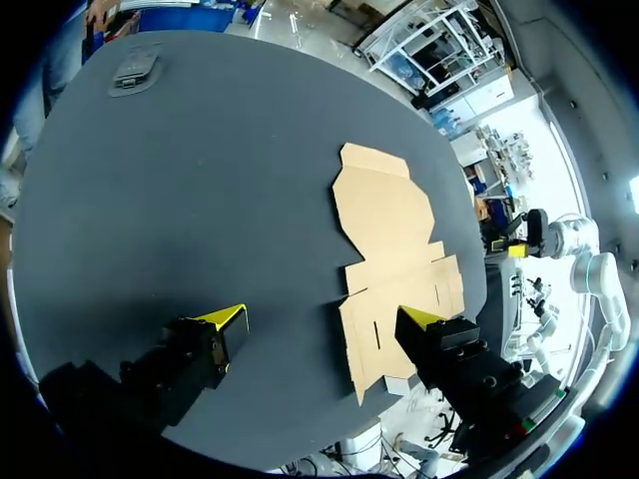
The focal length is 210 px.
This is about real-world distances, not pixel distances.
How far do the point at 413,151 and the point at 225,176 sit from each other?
437 millimetres

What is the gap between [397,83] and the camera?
2658mm

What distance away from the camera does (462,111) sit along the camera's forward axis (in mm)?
2801

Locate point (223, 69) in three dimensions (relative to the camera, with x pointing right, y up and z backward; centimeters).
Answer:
(-14.8, 24.9, -21.9)

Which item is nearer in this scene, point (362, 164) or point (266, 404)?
point (266, 404)

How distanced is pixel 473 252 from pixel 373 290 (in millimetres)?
521

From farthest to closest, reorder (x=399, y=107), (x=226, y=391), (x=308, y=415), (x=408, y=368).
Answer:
(x=399, y=107), (x=408, y=368), (x=308, y=415), (x=226, y=391)

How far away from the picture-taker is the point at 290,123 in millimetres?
262

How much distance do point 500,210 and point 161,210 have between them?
4505 mm

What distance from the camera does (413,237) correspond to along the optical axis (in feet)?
1.161

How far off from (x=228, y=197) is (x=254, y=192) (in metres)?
0.029

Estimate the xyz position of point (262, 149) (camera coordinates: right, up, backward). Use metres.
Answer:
(-0.071, 0.101, -0.230)

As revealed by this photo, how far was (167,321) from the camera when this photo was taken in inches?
5.40

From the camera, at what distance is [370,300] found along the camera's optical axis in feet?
0.873

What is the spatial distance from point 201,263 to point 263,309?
0.074 metres

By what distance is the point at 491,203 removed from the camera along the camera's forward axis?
3.064 meters

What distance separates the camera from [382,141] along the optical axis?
1.246ft

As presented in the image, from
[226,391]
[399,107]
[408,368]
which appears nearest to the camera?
[226,391]

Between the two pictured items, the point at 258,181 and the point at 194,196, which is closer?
the point at 194,196

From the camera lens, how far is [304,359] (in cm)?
19.9

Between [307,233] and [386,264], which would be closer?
[307,233]

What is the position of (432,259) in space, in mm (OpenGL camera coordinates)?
(223, -51, -379)

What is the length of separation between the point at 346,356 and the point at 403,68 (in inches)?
133.85
